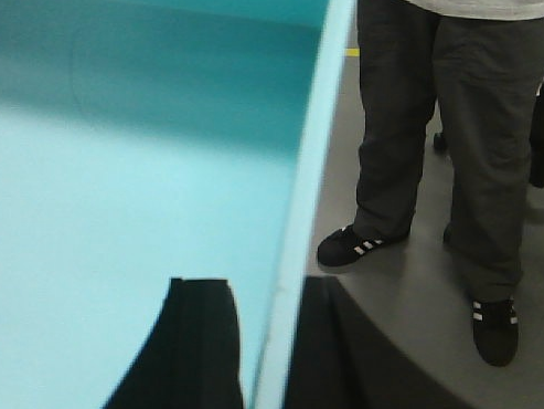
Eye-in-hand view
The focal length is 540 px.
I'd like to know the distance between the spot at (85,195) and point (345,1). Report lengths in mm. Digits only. 150
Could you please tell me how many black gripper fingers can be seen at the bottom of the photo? Two gripper fingers.
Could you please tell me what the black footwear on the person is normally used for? It is normally worn on the feet to protect them while walking or standing.
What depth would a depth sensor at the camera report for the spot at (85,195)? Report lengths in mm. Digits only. 225
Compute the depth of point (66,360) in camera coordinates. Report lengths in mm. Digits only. 212
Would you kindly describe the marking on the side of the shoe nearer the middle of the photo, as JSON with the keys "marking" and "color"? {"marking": "stripes", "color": "white"}
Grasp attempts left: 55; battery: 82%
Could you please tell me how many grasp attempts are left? There are 55 grasp attempts left.
